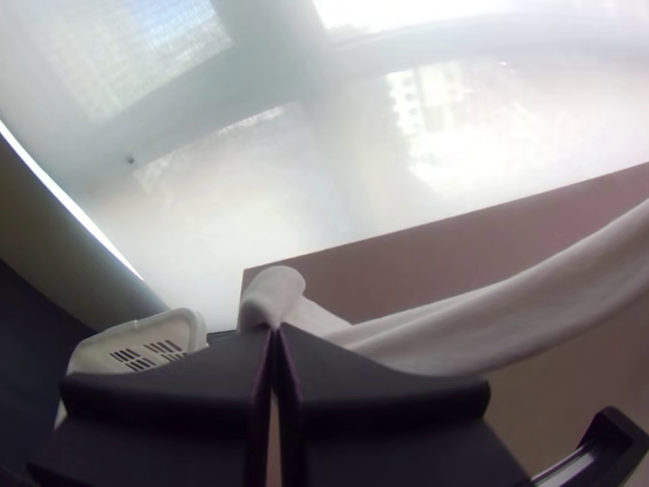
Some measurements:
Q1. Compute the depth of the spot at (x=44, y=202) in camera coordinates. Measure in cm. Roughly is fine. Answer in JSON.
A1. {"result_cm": 47}

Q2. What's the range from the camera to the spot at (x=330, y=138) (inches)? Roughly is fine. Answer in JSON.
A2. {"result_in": 19}

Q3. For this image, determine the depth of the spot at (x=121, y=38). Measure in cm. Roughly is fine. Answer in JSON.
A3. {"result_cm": 30}

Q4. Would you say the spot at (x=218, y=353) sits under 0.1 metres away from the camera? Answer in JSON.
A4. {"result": true}

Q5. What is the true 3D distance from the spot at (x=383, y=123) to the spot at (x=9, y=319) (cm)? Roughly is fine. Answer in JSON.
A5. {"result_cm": 113}

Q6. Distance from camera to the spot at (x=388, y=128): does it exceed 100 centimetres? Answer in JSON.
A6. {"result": false}

